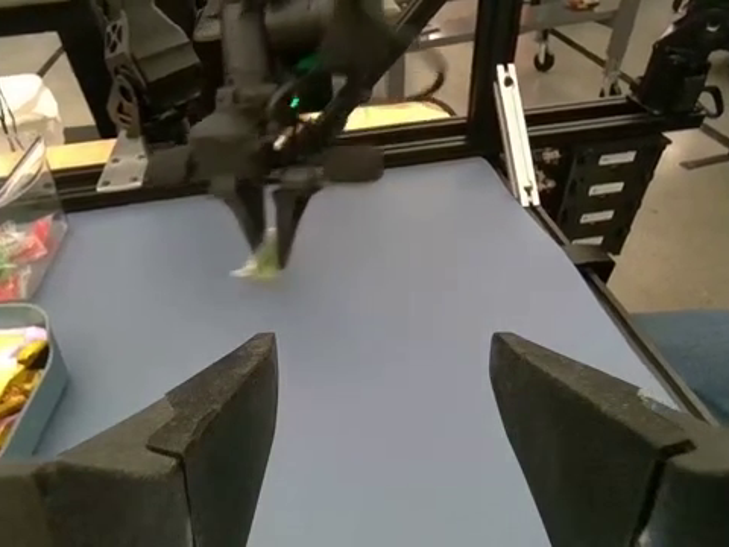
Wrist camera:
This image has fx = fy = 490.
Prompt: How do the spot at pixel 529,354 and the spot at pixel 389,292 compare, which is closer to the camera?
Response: That's the spot at pixel 529,354.

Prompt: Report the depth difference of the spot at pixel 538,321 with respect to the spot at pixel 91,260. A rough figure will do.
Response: Something like -76 mm.

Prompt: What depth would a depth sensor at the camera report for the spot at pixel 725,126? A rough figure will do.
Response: Looks like 2411 mm.

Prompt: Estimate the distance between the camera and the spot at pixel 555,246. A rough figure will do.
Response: Looks like 462 mm.

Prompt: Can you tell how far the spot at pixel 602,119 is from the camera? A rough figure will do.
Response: The depth is 623 mm.

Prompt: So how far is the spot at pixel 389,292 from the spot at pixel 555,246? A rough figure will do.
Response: About 164 mm, straight-line.

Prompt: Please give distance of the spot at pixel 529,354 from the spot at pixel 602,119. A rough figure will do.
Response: Somewhere around 628 mm.

